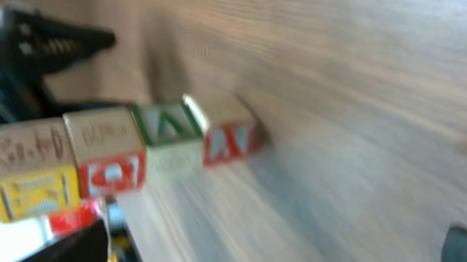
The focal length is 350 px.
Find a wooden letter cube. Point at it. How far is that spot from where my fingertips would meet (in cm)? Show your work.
Where the fingertips would meet: pixel (275, 242), depth ~ 9.5 cm
Wooden letter cube: pixel (29, 156), depth ~ 13.9 cm
Ahead = object depth - fingertip depth = 13.9 - 9.5 = 4.4 cm
Right of the fingertips ~ -9.9 cm
Down from the fingertips ~ -1.8 cm
Distance = sqrt(ahead**2 + right**2 + down**2) = sqrt(4.4**2 + (-9.9)**2 + (-1.8)**2) = 11.0 cm
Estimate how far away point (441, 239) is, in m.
0.109
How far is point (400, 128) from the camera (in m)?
0.117
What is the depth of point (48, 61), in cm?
25.0
